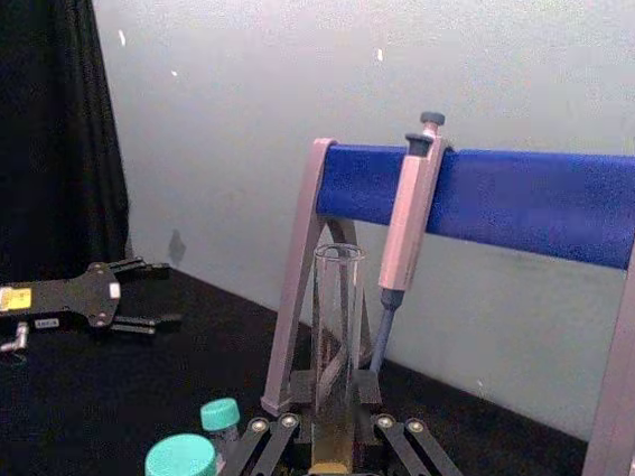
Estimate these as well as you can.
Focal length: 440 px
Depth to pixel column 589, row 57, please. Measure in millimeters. 356 mm
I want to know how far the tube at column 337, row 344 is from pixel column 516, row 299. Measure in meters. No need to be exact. 0.35 m
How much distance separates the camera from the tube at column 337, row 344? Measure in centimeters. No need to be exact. 13 cm
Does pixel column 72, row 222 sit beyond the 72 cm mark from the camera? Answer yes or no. Yes
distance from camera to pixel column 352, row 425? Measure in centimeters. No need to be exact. 14 cm
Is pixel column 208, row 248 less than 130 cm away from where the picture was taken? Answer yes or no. Yes
